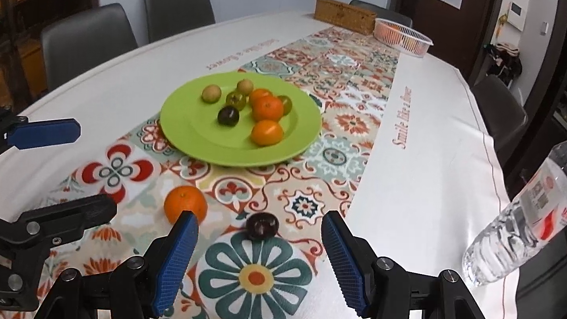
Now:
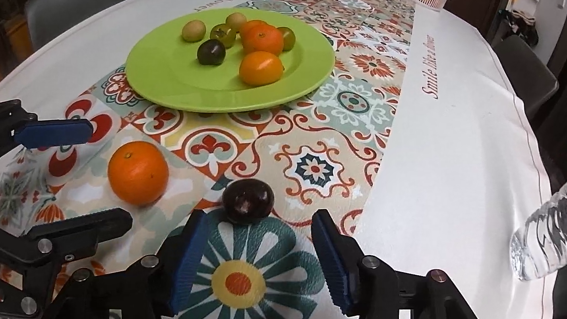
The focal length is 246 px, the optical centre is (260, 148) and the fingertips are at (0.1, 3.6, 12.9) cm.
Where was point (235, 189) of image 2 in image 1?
[254, 218]
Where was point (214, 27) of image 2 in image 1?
[229, 94]
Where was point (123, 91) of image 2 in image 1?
[158, 142]
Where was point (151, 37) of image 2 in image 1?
[177, 96]
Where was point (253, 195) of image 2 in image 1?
[266, 222]
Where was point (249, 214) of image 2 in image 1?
[263, 234]
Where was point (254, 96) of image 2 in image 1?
[263, 155]
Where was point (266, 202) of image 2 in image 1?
[274, 227]
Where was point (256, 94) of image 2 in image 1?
[263, 153]
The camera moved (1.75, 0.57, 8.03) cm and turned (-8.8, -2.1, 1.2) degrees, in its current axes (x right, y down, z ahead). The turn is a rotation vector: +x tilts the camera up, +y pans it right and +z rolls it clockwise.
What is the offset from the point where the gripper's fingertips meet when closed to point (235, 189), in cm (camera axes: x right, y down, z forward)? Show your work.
Match in image 1: (254, 218)
Lens distortion: small
With the camera's turn undone = (254, 218) rotated by (8.8, 2.1, -1.2) degrees = (264, 179)
Shift in x = 264 − 235 = 29 px
Pixels from centre = 264 − 260 = 4 px
Depth = (focal length × move right − pixels from centre × move ahead) ÷ shift = (246 × 1.75 − 4 × 8.03) ÷ 29 = (430.5 − 32.12) ÷ 29 = 398.38 ÷ 29 = 13.7 cm
Right of the camera = (x − centre x) × depth ÷ focal length = (235 − 260) × 13.7 ÷ 246 = -1.4 cm
Down from the camera = (y − centre y) × depth ÷ focal length = (189 − 148) × 13.7 ÷ 246 = 2.3 cm
From the fingertips = (right, down, depth) − fingertips = (-1.4, 2.3, 13.7) − (0.1, 3.6, 12.9) = (-1.5, -1.3, 0.8) cm
Between the fingers? maybe
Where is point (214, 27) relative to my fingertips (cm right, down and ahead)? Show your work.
Match in image 1: (229, 94)
Lens distortion: too large to triangulate
Estimated depth ≈ 24.5 cm
Right of the camera ≈ -5.0 cm
Down from the camera ≈ -13.3 cm
From the fingertips = (right, down, depth) − fingertips = (-5.0, -13.3, 24.5) − (0.1, 3.6, 12.9) = (-5.1, -16.9, 11.6) cm
Between the fingers? no
